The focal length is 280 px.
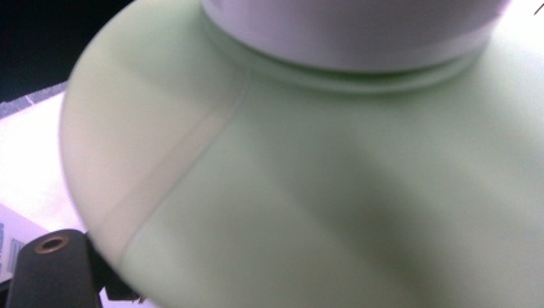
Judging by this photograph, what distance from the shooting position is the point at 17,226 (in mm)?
190

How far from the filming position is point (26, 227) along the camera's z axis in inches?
7.89

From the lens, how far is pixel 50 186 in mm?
286

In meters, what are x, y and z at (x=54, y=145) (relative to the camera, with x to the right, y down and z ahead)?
(-0.248, -0.010, 0.317)

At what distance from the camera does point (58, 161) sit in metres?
0.304

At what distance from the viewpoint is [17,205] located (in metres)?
0.272

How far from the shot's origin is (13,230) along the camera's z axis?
18.4 cm

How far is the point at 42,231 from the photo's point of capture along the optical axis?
224mm

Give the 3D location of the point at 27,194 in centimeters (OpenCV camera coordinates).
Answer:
(-24.6, 4.0, 27.9)

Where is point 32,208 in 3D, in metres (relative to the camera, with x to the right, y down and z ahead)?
(-0.234, 0.053, 0.271)

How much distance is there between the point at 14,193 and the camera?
280 mm

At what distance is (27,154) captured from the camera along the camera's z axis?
12.06 inches
